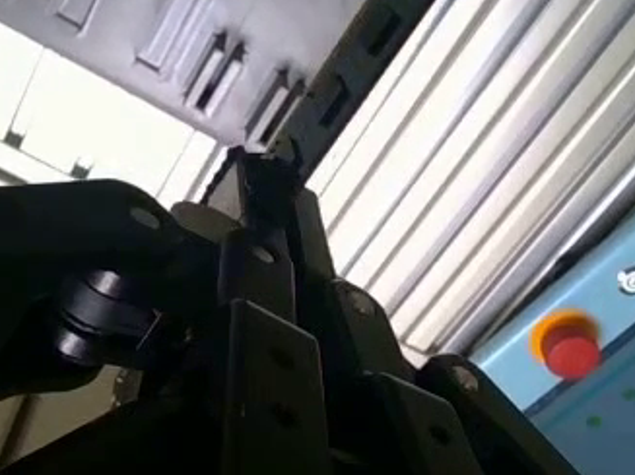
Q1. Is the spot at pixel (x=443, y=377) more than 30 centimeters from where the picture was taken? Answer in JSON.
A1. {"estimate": false}

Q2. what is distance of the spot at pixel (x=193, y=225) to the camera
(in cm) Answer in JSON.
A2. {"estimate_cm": 12.4}

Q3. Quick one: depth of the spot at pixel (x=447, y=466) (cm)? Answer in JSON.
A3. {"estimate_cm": 8.6}

